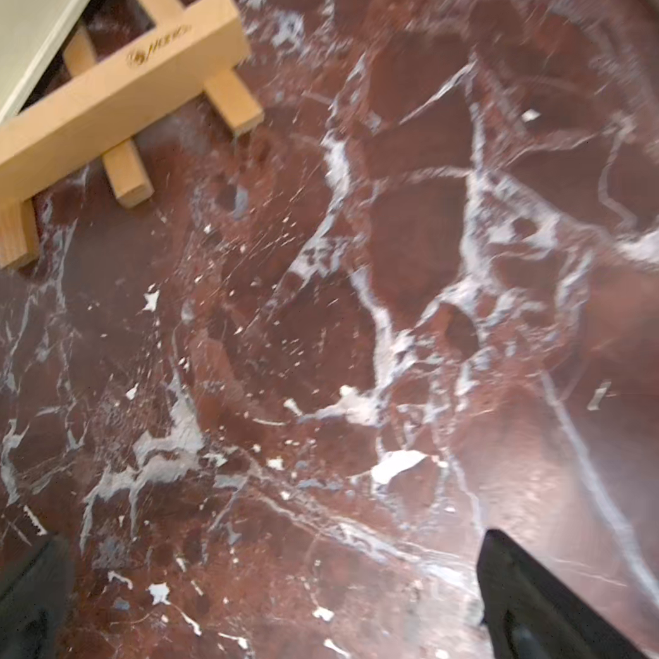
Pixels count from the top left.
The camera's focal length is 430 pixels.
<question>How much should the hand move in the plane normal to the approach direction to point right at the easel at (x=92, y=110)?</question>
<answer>left: 3.8 inches, up: 2.9 inches</answer>
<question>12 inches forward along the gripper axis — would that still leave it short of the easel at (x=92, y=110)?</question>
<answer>no</answer>
